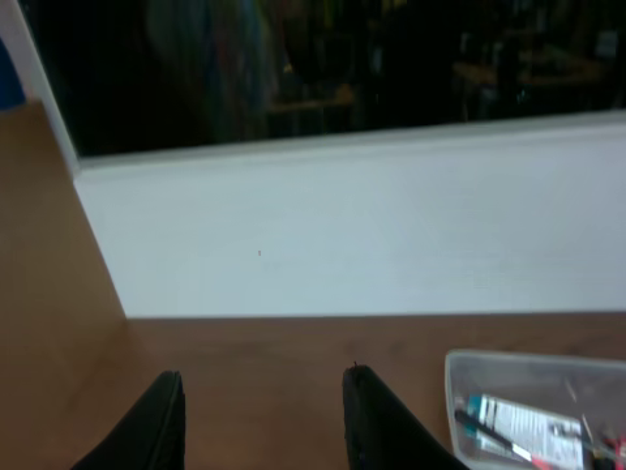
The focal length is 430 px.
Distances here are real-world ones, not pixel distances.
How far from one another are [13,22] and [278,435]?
83.8 cm

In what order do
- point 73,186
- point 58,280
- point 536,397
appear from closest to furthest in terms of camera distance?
1. point 536,397
2. point 58,280
3. point 73,186

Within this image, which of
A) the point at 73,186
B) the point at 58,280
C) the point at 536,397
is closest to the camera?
the point at 536,397

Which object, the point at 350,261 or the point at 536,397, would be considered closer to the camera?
the point at 536,397

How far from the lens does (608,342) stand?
78.8 cm

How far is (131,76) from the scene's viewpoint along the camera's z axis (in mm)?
767

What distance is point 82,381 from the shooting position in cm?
80.9

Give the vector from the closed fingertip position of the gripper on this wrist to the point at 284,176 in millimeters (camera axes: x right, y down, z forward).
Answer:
(-44, -138, 664)

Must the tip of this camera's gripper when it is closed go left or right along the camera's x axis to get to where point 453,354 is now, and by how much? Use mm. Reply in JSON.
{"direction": "right", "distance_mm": 221}

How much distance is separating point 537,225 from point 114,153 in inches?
32.17

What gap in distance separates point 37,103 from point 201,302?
503mm

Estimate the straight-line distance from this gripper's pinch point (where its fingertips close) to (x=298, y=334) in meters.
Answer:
0.803

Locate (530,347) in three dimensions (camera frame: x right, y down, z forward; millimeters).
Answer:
(393, 205, 791)

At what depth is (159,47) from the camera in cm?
74.4

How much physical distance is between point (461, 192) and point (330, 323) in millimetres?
370

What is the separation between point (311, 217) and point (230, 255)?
0.191 metres

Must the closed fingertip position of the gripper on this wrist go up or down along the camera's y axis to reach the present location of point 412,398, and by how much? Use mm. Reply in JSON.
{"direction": "down", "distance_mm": 240}

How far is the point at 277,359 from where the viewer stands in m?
0.821

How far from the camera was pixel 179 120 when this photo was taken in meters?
0.800

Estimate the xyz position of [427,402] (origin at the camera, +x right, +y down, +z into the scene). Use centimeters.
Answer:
(18.7, 27.6, 70.8)

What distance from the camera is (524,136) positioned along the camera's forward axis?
0.700 m

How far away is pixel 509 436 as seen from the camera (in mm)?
611

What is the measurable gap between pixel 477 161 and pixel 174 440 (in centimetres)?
73.4

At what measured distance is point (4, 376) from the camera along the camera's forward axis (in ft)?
2.074

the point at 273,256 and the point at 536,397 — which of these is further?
the point at 273,256

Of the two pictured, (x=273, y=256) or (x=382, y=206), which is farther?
(x=273, y=256)

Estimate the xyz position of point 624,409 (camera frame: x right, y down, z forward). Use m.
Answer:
(0.468, 0.263, 0.665)
